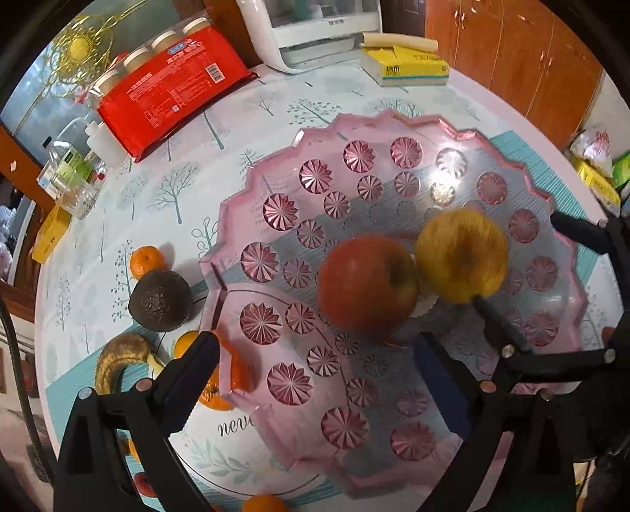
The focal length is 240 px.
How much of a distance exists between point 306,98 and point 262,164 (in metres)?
0.237

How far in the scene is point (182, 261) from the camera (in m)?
0.232

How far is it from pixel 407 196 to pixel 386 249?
0.088 meters

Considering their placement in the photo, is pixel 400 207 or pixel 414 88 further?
pixel 414 88

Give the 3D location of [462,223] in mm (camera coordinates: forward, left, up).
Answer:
(129, -93, 28)

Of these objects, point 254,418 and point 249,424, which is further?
point 249,424

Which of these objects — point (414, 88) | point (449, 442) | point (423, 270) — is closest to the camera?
point (449, 442)

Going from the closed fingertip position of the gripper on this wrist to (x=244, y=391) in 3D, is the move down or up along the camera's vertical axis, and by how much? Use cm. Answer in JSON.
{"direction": "down", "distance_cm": 3.1}

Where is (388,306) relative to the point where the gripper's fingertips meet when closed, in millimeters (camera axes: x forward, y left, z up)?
(2, -43, 13)

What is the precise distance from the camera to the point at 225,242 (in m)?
0.153

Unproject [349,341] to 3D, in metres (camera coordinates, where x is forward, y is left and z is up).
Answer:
(0.169, -0.026, -0.054)

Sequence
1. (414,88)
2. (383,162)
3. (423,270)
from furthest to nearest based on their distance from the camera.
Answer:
(414,88)
(383,162)
(423,270)

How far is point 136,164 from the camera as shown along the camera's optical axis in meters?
0.345

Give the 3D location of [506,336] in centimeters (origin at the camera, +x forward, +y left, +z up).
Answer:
(9.1, -9.9, -3.6)

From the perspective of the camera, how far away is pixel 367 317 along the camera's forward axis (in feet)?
0.439

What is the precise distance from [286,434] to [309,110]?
36.6cm

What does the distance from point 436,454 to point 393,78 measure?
17.88 inches

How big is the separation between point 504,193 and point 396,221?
0.104m

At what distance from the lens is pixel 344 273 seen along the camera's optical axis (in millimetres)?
135

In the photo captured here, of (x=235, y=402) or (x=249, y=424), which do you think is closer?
(x=235, y=402)

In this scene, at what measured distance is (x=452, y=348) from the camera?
0.152 meters

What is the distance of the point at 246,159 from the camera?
27.4 cm

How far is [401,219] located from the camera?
19.9 centimetres

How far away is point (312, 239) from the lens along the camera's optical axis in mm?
194

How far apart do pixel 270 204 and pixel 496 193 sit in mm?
190

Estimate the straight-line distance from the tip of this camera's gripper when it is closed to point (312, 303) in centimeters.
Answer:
4.8

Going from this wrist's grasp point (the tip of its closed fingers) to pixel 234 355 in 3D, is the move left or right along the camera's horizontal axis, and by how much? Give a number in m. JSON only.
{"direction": "left", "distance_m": 0.044}
